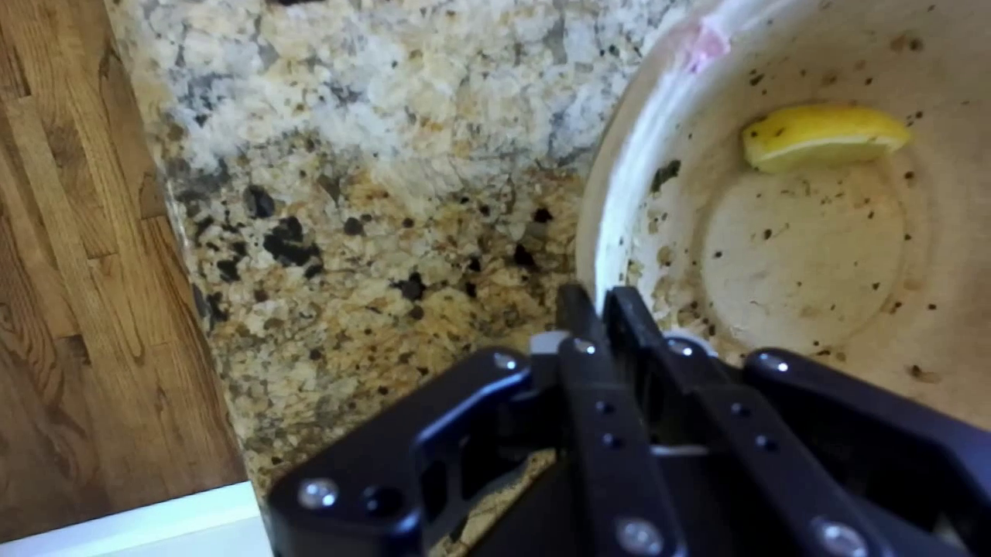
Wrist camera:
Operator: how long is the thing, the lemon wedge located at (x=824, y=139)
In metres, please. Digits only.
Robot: 0.056
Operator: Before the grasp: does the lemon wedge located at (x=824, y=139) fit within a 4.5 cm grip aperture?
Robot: Yes.
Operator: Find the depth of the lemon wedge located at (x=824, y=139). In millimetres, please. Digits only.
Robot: 194
